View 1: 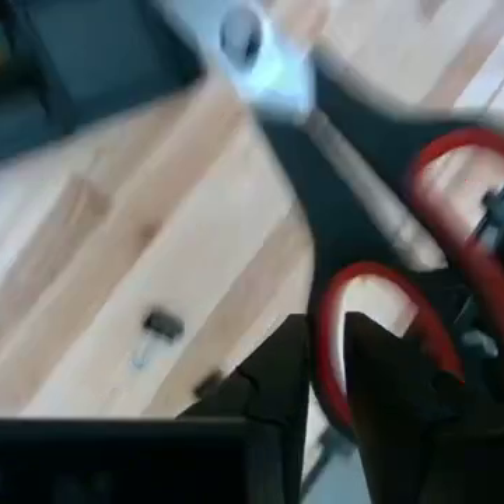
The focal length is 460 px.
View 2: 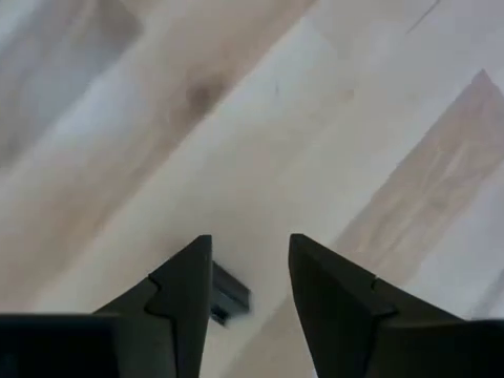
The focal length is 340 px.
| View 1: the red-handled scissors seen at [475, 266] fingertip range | 37 millimeters |
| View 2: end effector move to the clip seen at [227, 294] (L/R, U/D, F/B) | Left by 8 millimeters / down by 41 millimeters / forward by 33 millimeters |
